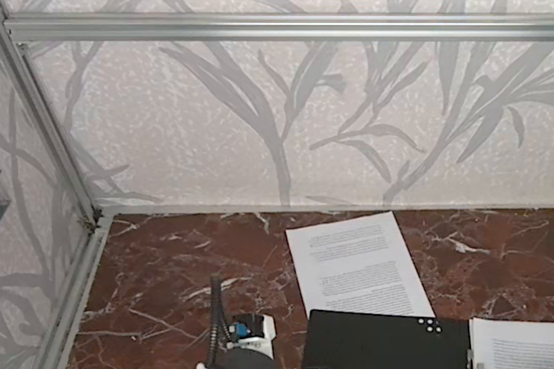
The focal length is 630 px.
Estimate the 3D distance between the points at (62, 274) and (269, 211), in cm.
40.7
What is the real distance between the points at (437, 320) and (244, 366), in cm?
50.9
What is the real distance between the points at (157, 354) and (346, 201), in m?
0.470
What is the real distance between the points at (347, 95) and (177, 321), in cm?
48.4
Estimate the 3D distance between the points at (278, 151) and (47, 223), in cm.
43.8
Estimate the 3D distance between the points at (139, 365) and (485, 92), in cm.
73.8
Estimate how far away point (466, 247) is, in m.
1.186
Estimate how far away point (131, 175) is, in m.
1.211
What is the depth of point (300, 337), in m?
1.057
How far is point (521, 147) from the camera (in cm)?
118.1
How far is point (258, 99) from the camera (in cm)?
108.6
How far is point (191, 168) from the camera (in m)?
1.204
